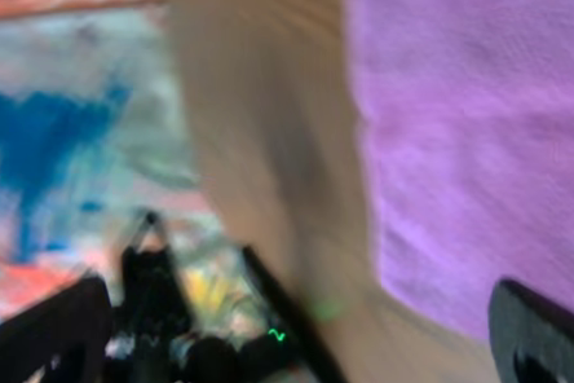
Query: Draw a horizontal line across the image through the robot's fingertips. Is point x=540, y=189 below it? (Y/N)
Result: N.
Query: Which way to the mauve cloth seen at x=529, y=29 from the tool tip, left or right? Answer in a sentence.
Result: The side of the gripper that the mauve cloth is on is the right.
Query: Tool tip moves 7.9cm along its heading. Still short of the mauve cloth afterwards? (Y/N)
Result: Y
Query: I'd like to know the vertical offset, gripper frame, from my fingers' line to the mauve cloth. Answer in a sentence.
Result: In the eye-in-hand camera, the up/down gap between the gripper's aim and the mauve cloth is 4.8cm up.
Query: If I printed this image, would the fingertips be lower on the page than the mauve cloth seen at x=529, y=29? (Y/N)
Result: Y.
